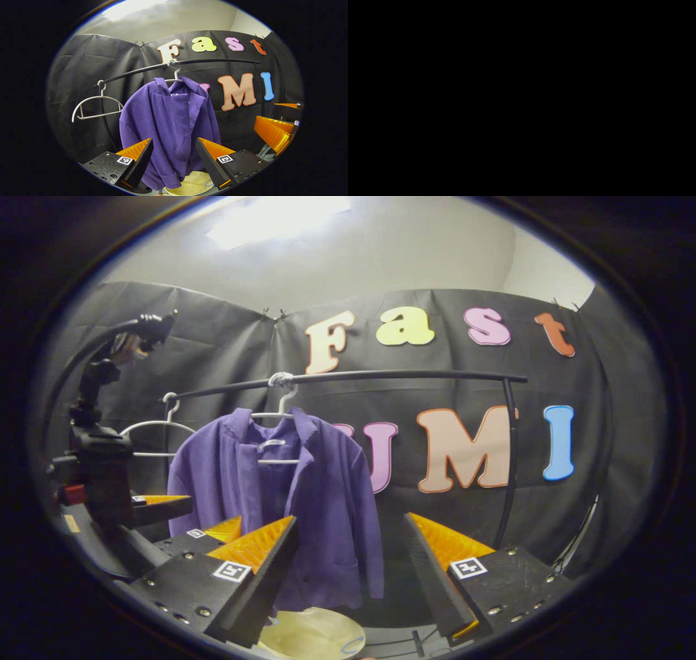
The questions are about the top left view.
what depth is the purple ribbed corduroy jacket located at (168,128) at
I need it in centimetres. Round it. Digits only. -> 21
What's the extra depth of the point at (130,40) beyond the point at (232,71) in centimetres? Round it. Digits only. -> 29
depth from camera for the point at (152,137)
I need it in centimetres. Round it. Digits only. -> 19
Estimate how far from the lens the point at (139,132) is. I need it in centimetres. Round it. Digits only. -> 19
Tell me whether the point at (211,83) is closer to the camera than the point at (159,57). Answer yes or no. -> yes
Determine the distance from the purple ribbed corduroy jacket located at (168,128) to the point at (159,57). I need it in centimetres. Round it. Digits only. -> 85
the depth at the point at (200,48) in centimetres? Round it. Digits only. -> 64
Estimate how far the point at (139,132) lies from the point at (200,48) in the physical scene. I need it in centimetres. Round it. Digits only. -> 83
